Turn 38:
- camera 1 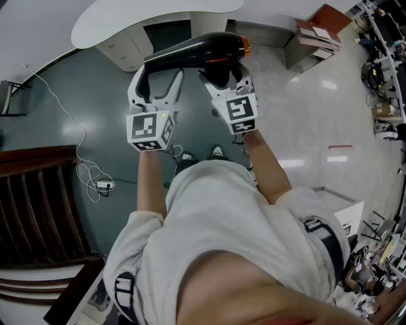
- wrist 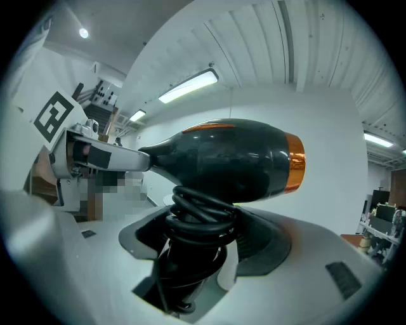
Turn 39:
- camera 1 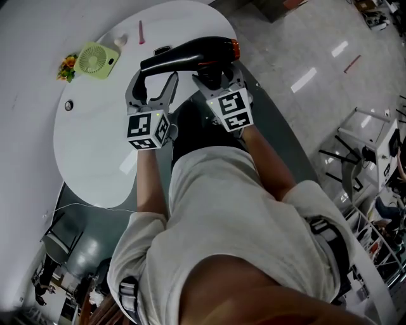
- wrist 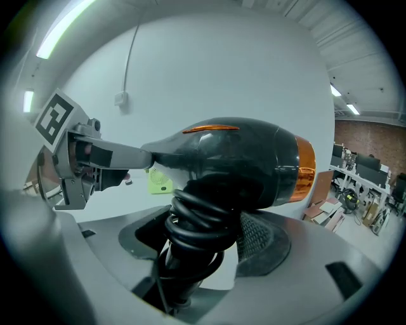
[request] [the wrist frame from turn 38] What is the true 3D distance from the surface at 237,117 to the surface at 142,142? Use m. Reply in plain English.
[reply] Just about 3.36 m.
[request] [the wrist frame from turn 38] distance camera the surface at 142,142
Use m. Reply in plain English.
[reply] 3.23 m from the camera.
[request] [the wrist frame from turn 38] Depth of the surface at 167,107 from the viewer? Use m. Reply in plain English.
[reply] Approximately 2.47 m.
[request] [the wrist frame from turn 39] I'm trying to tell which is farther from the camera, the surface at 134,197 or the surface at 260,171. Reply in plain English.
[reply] The surface at 134,197 lies farther out.
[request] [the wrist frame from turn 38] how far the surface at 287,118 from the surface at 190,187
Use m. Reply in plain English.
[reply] ~1.43 m
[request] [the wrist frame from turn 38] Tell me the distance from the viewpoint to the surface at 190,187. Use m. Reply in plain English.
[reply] About 0.10 m.
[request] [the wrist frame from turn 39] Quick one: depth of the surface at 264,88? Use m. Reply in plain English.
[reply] Approximately 0.46 m.
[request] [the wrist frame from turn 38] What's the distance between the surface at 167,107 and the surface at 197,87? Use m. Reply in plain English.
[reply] Estimated: 1.68 m.
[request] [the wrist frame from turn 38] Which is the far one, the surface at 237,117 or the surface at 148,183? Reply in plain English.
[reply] That would be the surface at 148,183.
